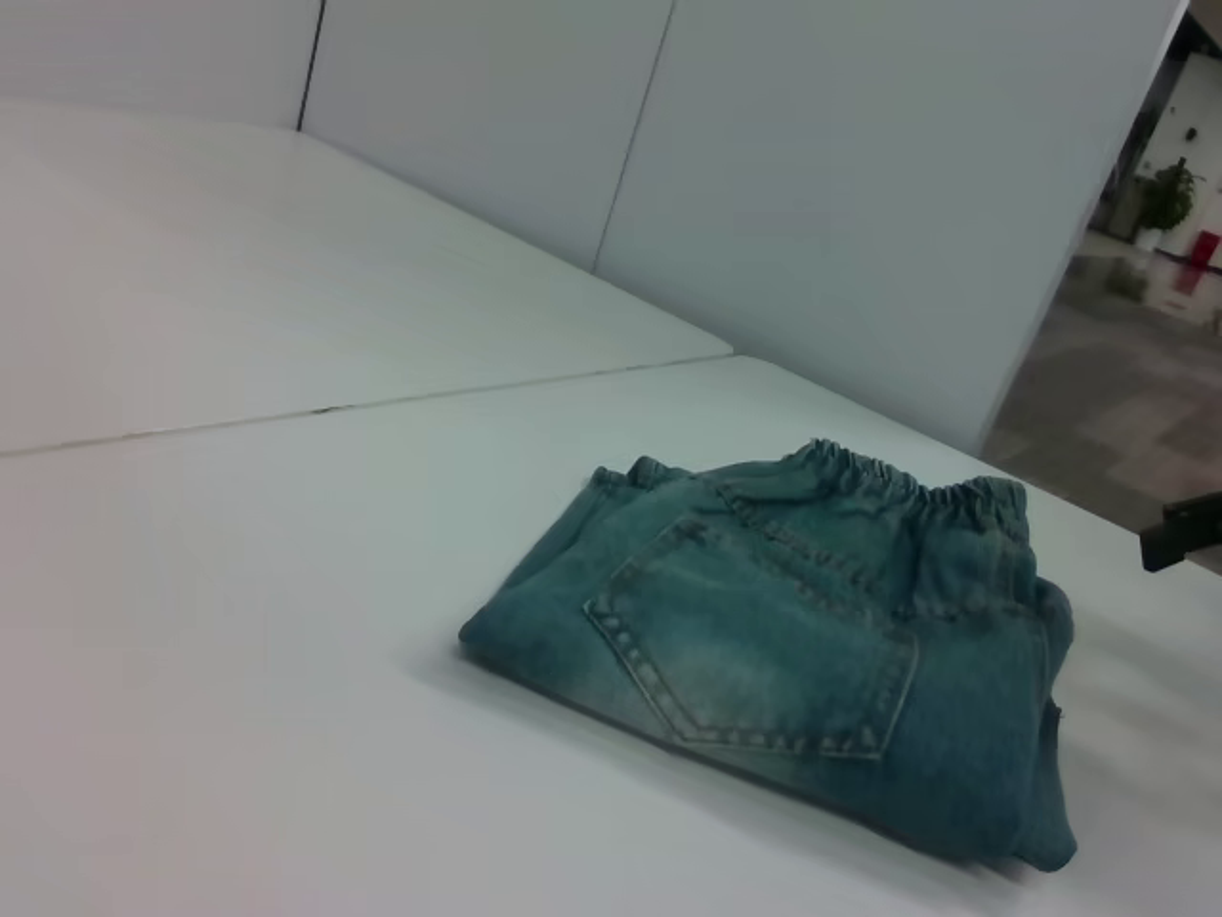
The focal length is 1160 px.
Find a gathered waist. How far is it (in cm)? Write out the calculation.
Position in the image: (898, 497)
Edges: (798, 451), (1023, 512)
Apparent size = √((1023 − 798)² + (512 − 451)²) = 233 px
Real size ≈ 11.4 cm
Depth = focal length × real size / apparent size = 1160 × 11.4 / 233 = 56.8 cm
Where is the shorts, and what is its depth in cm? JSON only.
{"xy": [802, 652], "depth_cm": 46.4}
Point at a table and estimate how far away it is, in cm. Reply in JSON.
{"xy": [251, 633], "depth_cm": 41.5}
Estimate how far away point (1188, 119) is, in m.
5.537
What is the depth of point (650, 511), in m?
0.529
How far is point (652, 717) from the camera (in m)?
0.432
